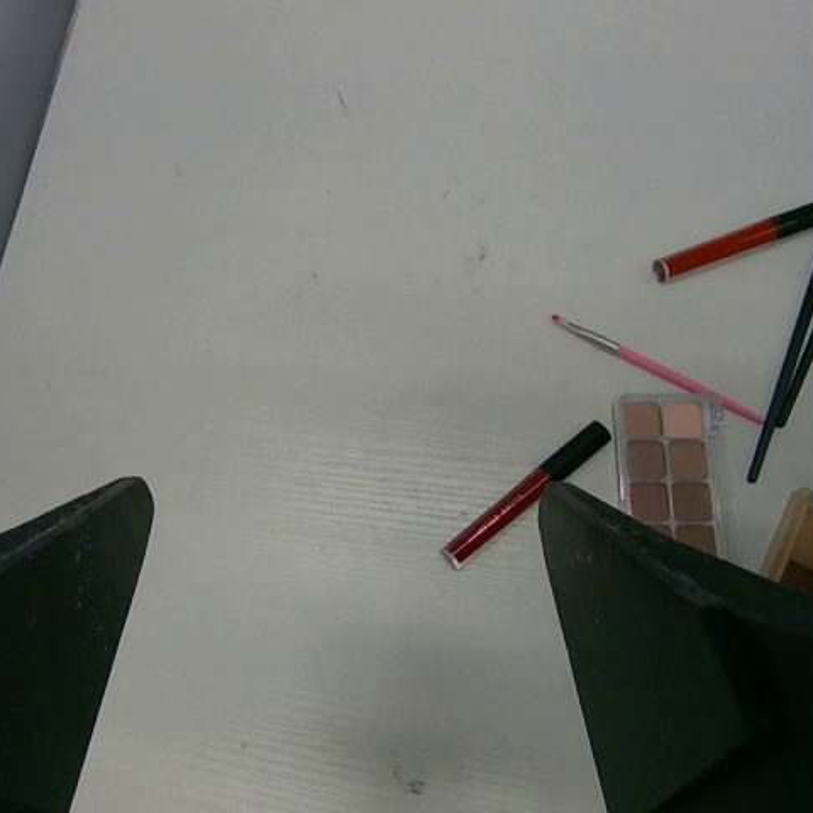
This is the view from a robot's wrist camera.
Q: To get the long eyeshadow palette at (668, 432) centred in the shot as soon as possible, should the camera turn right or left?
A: right
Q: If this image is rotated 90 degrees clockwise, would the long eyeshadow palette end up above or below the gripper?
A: below
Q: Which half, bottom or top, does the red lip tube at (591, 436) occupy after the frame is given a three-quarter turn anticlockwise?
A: bottom
